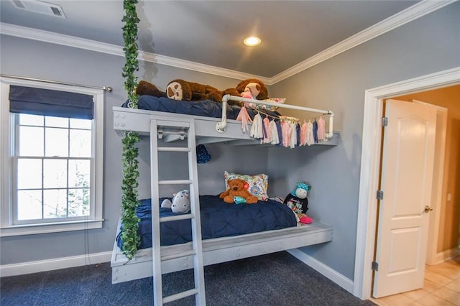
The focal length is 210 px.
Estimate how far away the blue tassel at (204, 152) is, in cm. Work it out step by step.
Endpoints: (202, 144), (202, 163)
Physical span ≈ 28.2 cm
Span in pixels = 163 - 144 = 19 px
Depth = focal length · physical span / span in pixels = 210 · 28.2 / 19 = 311.7 cm
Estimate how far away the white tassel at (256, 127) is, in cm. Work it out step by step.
Endpoints: (257, 113), (257, 138)
Physical span ≈ 23.3 cm
Span in pixels = 138 - 113 = 25 px
Depth = focal length · physical span / span in pixels = 210 · 23.3 / 25 = 195.7 cm
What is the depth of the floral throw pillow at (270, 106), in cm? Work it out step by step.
Endpoints: (255, 106), (285, 99)
Physical span ≈ 35.4 cm
Span in pixels = √((285 - 255)² + (106 - 99)²) = 31 px
Depth = focal length · physical span / span in pixels = 210 · 35.4 / 31 = 239.8 cm
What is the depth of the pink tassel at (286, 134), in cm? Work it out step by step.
Endpoints: (285, 121), (286, 147)
Physical span ≈ 26.5 cm
Span in pixels = √((286 - 285)² + (147 - 121)²) = 26 px
Depth = focal length · physical span / span in pixels = 210 · 26.5 / 26 = 214.0 cm
